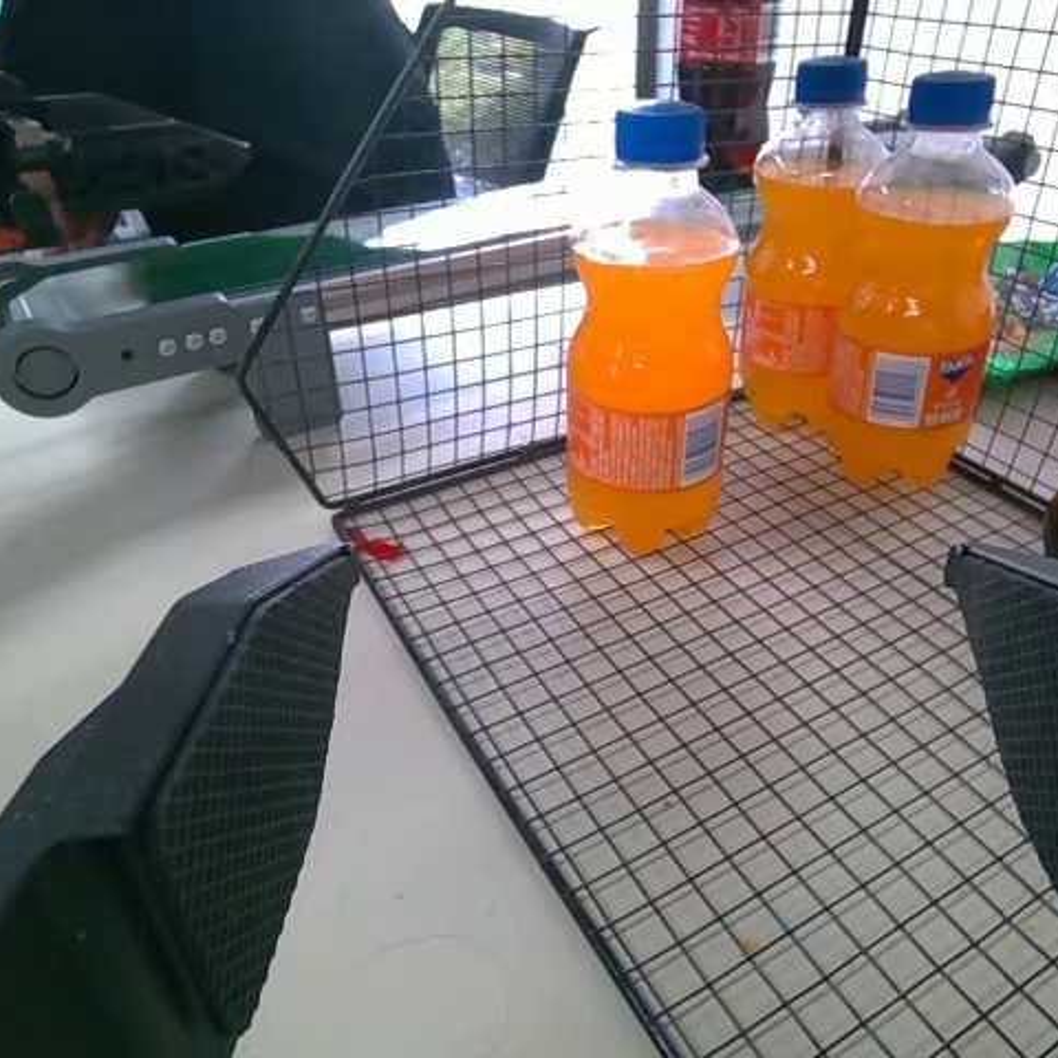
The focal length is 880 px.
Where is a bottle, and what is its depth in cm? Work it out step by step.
Pixel: (651, 351)
Edges: (644, 552), (660, 103)
Size in the image = √((660 - 644)² + (552 - 103)²) = 449 px
True size ≈ 15.9 cm
Depth = focal length · true size / size in the image = 880 · 15.9 / 449 = 31.2 cm
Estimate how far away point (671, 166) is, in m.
0.281
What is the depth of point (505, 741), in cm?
27.2
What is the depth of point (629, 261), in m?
0.287
